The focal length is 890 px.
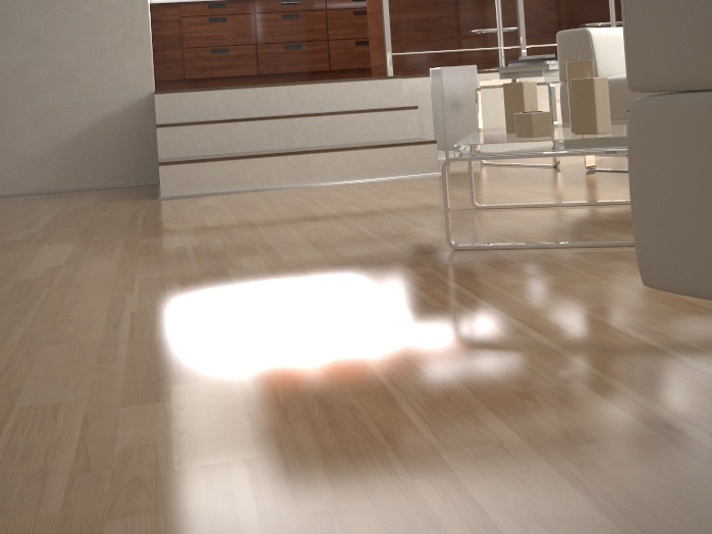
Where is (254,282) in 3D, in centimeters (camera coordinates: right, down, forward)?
(-22, 3, 195)

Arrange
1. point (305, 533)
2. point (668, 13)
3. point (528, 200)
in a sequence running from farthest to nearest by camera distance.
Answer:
1. point (528, 200)
2. point (305, 533)
3. point (668, 13)

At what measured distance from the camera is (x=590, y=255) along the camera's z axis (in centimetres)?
200

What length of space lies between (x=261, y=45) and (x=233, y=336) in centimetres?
609

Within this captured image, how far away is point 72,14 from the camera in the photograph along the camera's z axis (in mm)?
4170

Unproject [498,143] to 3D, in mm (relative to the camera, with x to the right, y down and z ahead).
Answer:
(335, -287, 2087)

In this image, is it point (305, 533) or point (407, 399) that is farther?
point (407, 399)

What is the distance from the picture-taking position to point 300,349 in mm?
1442

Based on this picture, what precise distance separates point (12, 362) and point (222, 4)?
6.15 meters

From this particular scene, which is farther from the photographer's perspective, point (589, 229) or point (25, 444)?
point (589, 229)

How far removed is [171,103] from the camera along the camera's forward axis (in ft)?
13.5

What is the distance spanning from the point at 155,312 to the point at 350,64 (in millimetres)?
6017

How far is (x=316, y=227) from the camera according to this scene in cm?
265

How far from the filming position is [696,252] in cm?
83

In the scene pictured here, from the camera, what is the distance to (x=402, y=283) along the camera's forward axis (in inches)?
72.7

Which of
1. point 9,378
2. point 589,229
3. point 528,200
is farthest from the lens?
point 528,200

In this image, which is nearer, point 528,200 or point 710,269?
point 710,269

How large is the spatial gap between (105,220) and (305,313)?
167 cm

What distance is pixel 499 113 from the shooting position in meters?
4.73

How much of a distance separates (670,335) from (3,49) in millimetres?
3670

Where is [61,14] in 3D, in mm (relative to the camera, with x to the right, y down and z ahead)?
(-1431, -1203, 4158)

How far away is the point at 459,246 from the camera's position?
2157 millimetres

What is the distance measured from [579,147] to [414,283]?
543mm
